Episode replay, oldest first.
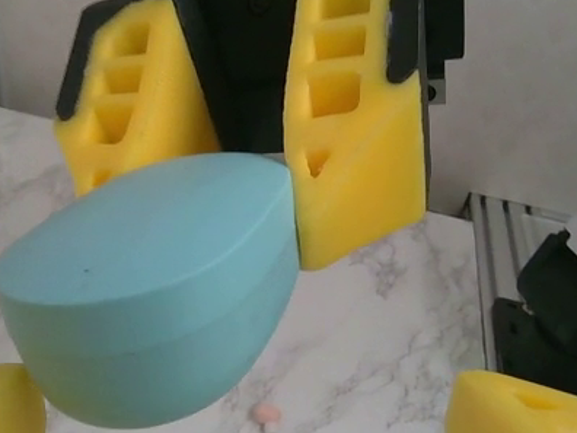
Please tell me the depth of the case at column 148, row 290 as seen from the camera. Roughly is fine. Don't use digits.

Seven centimetres.

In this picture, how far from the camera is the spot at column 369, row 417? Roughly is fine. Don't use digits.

Forty-eight centimetres.

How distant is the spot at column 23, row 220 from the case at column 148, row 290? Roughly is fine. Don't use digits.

Sixty centimetres.

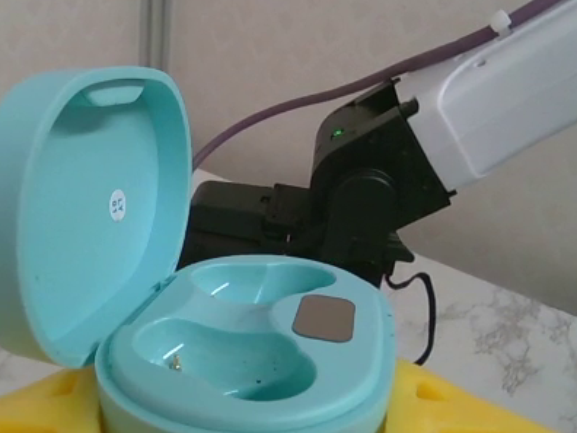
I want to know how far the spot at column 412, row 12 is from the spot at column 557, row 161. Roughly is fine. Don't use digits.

Twenty-five centimetres.

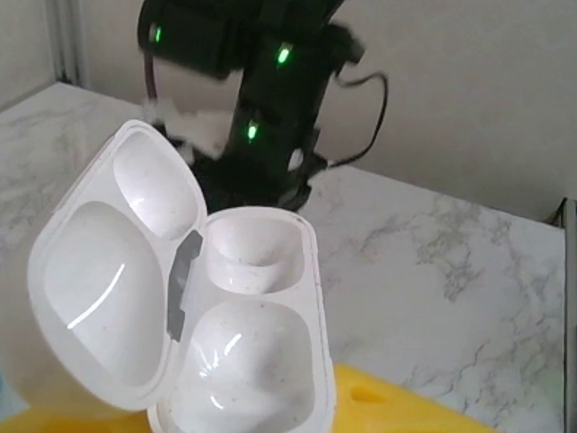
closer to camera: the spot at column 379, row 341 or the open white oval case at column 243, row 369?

The open white oval case at column 243, row 369.

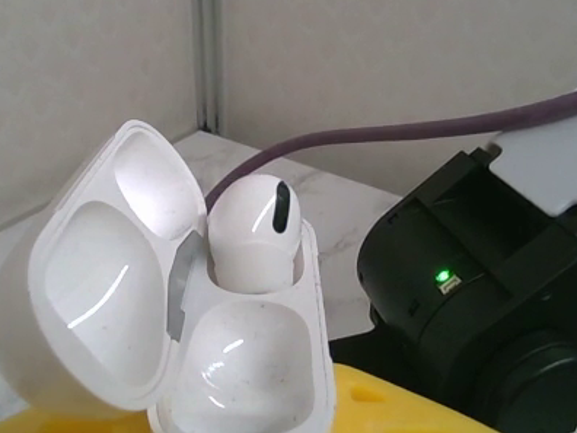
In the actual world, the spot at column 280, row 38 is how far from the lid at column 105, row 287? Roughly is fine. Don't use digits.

Eighty-six centimetres.

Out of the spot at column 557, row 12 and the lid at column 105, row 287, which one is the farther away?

The spot at column 557, row 12.

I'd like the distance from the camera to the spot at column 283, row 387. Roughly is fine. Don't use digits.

Seven centimetres.

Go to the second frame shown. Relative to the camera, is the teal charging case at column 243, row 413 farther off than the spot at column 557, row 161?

No.

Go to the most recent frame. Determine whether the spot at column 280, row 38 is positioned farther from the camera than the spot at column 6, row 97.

Yes.

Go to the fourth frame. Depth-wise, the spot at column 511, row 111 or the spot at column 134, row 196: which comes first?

The spot at column 134, row 196.

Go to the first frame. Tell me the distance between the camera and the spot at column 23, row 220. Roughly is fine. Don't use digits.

Sixty centimetres.

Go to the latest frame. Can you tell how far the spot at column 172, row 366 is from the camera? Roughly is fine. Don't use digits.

Seven centimetres.

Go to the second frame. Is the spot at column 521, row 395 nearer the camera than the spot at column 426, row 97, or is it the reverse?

The spot at column 426, row 97.

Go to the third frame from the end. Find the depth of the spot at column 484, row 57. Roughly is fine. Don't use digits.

Twenty-nine centimetres.

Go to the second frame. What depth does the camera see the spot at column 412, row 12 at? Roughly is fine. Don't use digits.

Seventy-two centimetres.

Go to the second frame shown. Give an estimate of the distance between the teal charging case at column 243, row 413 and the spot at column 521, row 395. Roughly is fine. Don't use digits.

Fifty-six centimetres.

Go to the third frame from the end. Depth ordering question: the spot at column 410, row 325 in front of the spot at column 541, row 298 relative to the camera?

Yes.

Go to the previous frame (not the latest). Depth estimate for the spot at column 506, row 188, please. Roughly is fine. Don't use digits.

Seventy-five centimetres.

